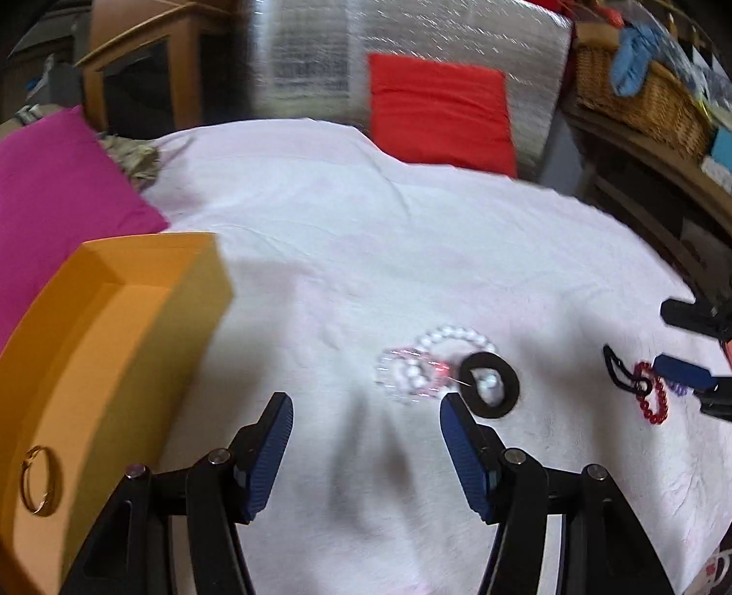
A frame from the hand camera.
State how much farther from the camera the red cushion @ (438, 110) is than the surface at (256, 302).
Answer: Around 0.414 meters, I think.
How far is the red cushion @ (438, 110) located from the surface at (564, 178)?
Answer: That's roughly 0.643 meters.
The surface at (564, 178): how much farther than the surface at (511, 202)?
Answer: by 0.469 meters
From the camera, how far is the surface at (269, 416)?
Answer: Approximately 0.097 meters.
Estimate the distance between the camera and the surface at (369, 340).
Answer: Around 0.220 meters.
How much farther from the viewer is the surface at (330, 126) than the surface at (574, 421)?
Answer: Approximately 0.351 meters.
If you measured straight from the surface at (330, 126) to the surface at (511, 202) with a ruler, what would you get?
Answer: Around 0.365 meters, point to point.
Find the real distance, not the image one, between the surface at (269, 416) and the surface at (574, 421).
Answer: Approximately 0.208 meters.
